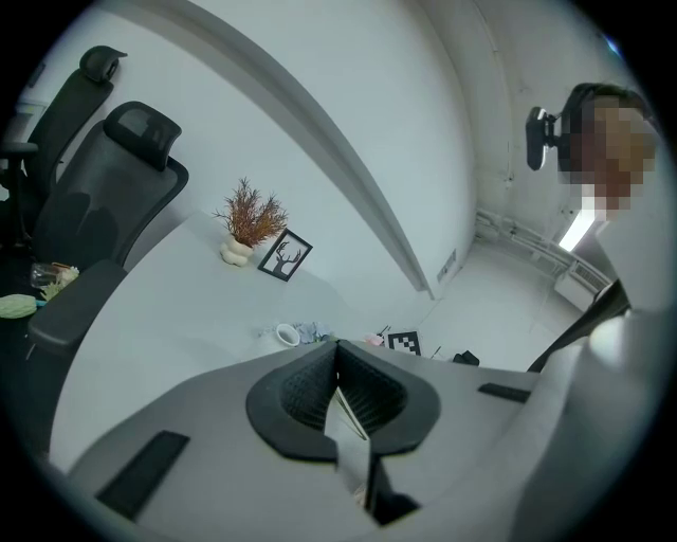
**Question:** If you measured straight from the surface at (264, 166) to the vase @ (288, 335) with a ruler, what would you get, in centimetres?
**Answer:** 81.2 centimeters

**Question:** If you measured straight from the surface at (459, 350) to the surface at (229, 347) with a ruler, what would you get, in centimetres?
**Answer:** 317.0 centimeters

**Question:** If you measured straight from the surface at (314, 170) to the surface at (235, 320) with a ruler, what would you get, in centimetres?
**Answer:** 84.4 centimeters

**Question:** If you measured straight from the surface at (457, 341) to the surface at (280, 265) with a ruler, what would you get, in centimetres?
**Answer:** 302.6 centimeters

